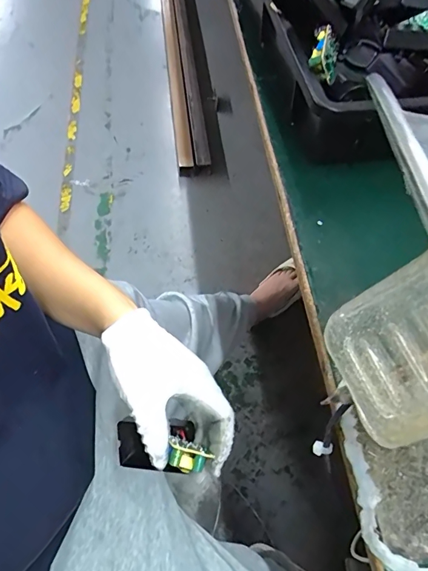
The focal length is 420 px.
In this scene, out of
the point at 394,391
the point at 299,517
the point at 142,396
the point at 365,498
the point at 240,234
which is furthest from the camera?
the point at 240,234

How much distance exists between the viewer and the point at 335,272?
36.4 centimetres

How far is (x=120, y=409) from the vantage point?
492mm

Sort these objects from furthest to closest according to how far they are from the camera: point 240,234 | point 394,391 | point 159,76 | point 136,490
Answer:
point 159,76, point 240,234, point 136,490, point 394,391

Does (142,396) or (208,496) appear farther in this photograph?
(208,496)

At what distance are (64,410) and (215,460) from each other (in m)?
0.16

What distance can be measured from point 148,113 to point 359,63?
4.367 ft

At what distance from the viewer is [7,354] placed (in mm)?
329

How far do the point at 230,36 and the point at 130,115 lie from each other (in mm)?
543

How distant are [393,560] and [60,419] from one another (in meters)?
0.29

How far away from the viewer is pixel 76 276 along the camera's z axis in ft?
1.26

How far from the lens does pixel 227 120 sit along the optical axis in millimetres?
1641

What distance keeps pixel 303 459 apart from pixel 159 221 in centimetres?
78.5

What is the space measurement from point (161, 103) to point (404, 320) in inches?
64.39

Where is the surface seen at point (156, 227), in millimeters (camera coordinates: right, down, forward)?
(-178, -180, 1280)

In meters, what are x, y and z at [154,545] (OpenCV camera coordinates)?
(-0.061, 0.267, 0.428)

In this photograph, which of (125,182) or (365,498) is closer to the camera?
(365,498)

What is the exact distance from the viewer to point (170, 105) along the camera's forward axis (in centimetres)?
157.7

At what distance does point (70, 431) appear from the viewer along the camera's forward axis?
396mm

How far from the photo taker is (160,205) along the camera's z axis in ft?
4.38

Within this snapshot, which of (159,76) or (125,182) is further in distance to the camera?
(159,76)

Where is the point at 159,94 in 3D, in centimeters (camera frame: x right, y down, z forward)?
(-21.6, -75.0, 163.4)

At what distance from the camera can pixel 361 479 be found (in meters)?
0.28
